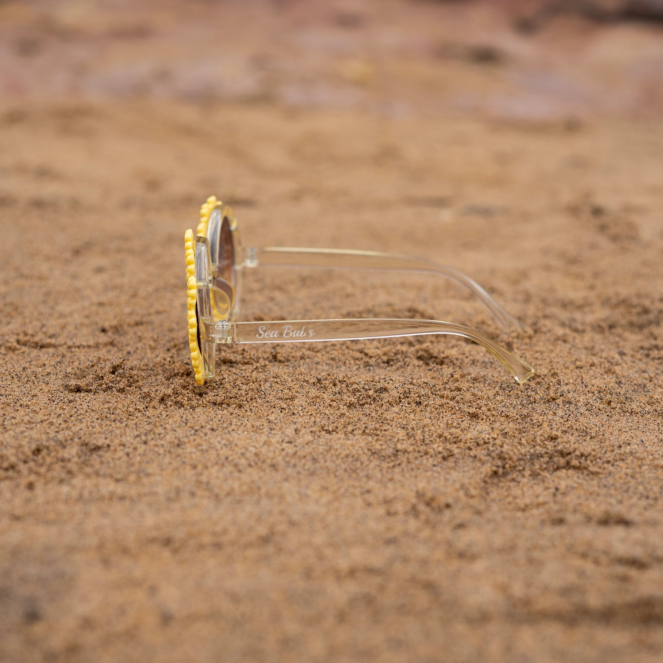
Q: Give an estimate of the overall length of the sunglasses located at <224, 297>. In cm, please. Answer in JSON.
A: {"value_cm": 13.0}
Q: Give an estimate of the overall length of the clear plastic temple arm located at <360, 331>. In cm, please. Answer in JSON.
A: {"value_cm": 12.1}
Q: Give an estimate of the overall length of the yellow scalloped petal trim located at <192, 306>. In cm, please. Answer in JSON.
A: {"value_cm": 5.4}
